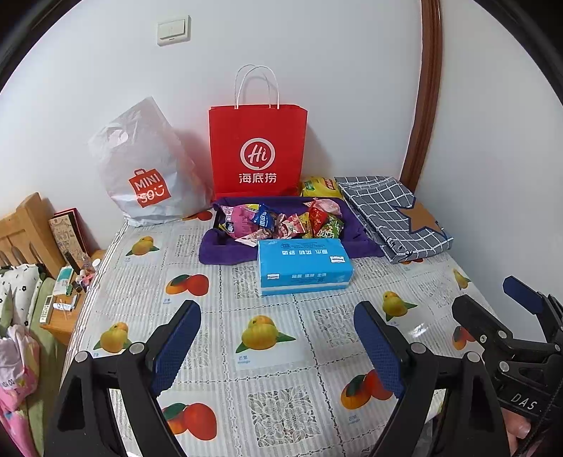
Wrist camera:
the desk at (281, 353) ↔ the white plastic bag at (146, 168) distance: 46 centimetres
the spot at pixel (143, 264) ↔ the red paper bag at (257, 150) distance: 37 centimetres
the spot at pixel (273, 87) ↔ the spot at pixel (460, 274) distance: 70 centimetres
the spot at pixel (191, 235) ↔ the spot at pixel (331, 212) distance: 32 centimetres
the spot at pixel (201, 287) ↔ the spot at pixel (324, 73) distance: 63 centimetres
